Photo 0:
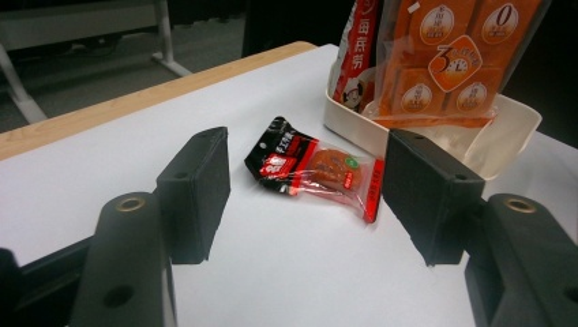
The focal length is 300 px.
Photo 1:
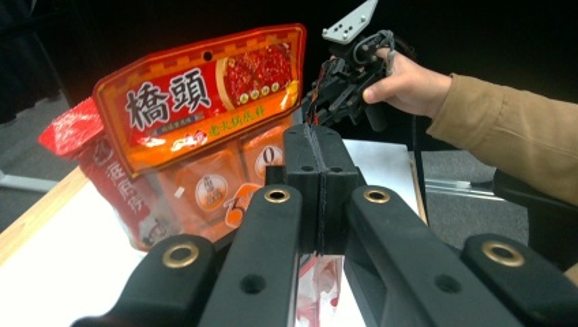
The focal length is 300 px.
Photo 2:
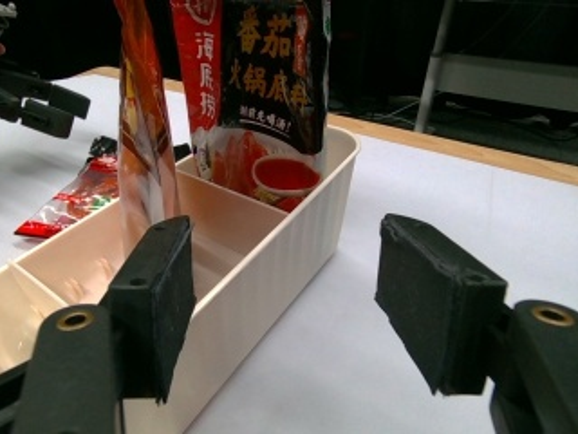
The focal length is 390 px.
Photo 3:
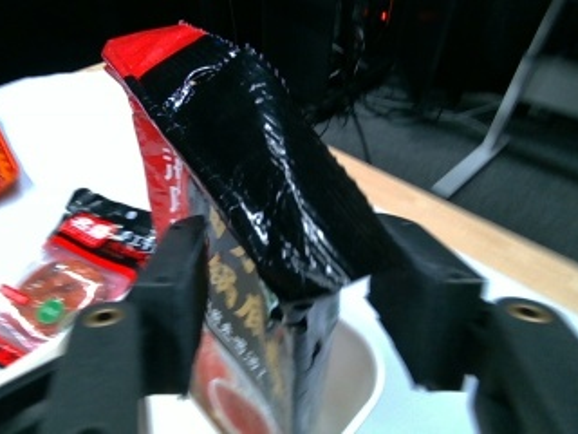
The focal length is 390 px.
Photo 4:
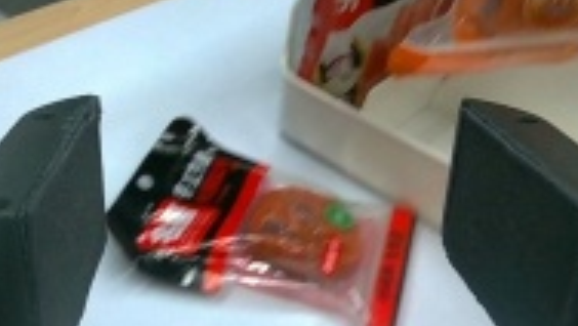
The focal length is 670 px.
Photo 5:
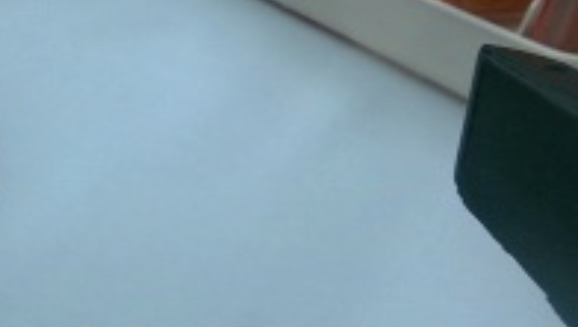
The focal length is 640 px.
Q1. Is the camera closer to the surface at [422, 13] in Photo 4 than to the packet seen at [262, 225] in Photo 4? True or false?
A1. false

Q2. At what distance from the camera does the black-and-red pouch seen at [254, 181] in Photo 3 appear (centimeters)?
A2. It's roughly 7.1 centimeters from the lens.

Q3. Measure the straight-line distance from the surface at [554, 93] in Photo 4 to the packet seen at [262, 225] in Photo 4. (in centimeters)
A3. My estimate is 23.2 centimeters.

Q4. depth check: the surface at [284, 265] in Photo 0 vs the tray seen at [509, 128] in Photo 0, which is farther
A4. My answer is the tray seen at [509, 128] in Photo 0.

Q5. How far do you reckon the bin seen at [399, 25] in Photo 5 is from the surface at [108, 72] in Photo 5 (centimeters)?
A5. I'd say 15.0 centimeters.

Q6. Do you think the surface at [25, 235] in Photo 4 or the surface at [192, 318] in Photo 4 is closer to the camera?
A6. The surface at [25, 235] in Photo 4 sits closer.

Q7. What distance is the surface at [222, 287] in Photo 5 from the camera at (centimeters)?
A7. Around 24.8 centimeters.

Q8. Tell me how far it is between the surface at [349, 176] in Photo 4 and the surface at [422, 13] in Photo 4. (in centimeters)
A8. roughly 11.1 centimeters

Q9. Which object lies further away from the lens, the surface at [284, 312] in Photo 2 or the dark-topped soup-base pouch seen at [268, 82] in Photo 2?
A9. It's the surface at [284, 312] in Photo 2.

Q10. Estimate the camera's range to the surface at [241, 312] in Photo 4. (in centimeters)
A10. I'd say 32.2 centimeters.

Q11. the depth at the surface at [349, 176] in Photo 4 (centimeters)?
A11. 42.2 centimeters or so.

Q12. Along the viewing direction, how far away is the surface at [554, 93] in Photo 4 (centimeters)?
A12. 45.4 centimeters.

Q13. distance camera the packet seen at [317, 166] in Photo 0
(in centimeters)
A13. It's roughly 33.2 centimeters from the lens.

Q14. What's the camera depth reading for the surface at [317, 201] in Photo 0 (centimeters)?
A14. The depth is 32.3 centimeters.

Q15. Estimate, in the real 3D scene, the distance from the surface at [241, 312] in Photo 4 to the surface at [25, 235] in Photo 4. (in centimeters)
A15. I get 26.4 centimeters.

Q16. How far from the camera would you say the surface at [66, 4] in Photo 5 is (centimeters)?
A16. 34.9 centimeters.

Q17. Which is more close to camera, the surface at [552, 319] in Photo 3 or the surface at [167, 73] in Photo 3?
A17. The surface at [552, 319] in Photo 3 is nearer.

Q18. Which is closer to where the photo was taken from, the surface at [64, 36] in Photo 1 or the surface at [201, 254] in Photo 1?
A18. Looks like the surface at [201, 254] in Photo 1.

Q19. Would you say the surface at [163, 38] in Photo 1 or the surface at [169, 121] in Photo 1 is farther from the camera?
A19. the surface at [163, 38] in Photo 1

